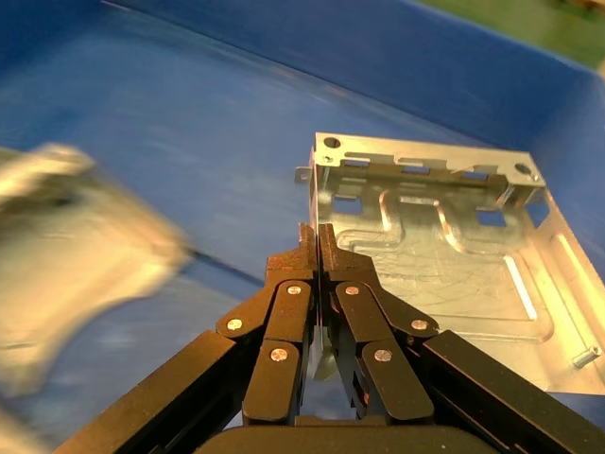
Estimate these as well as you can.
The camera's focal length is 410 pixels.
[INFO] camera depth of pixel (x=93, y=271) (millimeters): 243
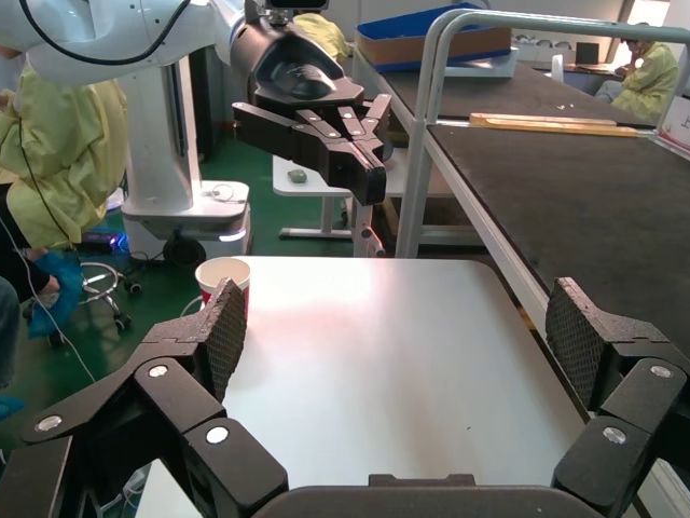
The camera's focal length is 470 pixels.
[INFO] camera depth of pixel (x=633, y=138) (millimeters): 1027
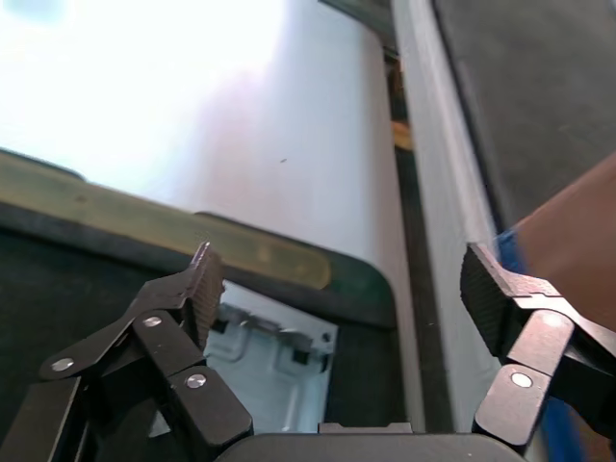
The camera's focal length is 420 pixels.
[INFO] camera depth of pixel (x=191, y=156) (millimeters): 436
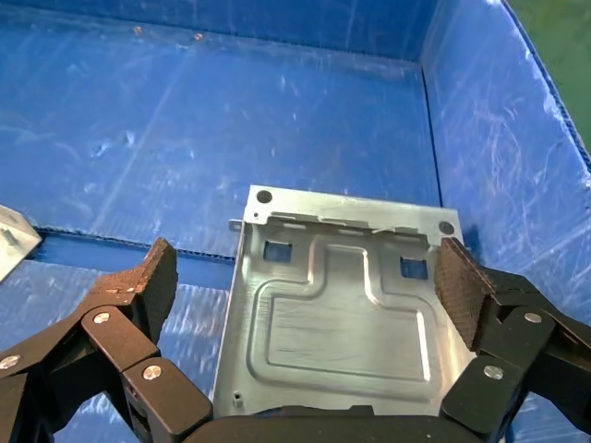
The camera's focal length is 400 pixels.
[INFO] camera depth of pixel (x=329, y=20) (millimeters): 307
